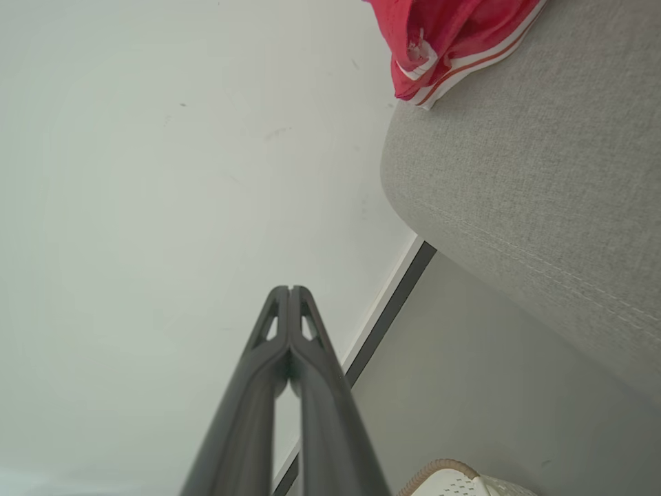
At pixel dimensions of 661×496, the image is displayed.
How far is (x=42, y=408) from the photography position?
68.4 centimetres

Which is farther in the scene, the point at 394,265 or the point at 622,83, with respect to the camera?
the point at 394,265

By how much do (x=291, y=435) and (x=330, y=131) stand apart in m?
0.759

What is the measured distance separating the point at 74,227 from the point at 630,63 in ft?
2.457

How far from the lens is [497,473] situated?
0.499 meters

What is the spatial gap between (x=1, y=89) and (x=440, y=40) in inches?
26.05

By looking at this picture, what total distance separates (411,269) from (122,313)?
2.100 ft

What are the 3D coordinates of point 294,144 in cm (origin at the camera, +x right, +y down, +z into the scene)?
(-7.0, -19.1, 63.2)

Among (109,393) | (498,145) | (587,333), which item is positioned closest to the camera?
(587,333)

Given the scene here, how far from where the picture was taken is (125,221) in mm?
601

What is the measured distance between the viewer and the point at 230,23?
1.786ft

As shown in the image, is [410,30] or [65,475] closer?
[410,30]

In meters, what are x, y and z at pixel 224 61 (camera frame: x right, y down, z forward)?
(-0.177, -0.309, 0.561)

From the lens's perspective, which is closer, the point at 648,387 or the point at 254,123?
the point at 648,387

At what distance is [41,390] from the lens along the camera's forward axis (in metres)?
0.670

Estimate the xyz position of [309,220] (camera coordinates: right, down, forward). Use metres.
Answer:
(-0.046, -0.056, 0.690)

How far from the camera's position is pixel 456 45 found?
247 millimetres

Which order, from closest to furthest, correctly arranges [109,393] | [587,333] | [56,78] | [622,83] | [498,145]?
[622,83] → [587,333] → [498,145] → [56,78] → [109,393]

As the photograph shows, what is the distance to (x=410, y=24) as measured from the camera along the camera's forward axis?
0.222 metres

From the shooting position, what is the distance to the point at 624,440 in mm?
390

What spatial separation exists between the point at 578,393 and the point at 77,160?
33.51 inches

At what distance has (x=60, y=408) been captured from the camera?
695mm

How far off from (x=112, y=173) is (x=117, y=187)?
0.98 inches
